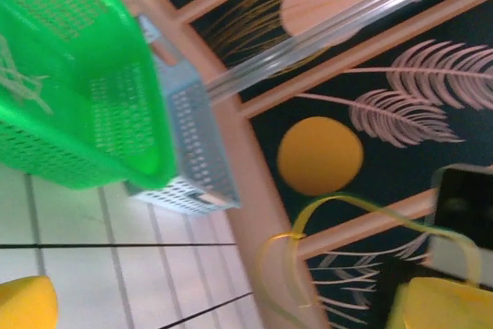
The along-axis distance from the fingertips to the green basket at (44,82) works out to 33.0 centimeters.
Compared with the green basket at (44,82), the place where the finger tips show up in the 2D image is lower.
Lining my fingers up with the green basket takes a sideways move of 20.2 centimeters left.
